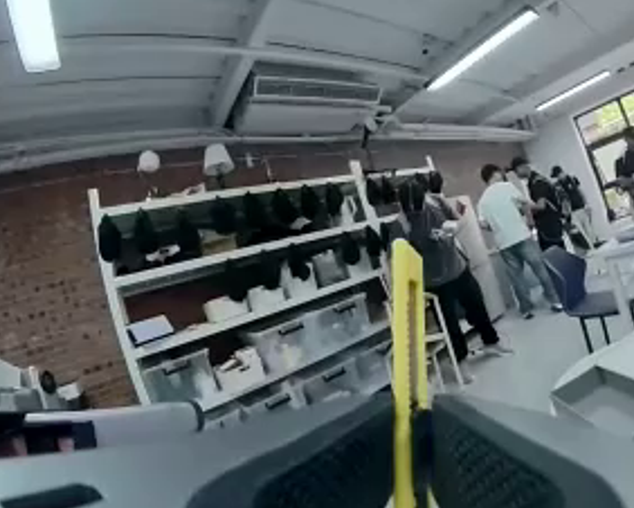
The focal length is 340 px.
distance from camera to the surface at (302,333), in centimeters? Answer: 233.9 cm
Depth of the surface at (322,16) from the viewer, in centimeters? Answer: 220.1 cm
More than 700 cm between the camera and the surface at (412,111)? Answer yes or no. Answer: no
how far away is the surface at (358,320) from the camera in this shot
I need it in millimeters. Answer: 2486 mm
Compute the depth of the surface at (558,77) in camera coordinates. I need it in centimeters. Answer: 324.3 cm
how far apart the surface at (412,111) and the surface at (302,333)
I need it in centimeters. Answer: 335.7 cm
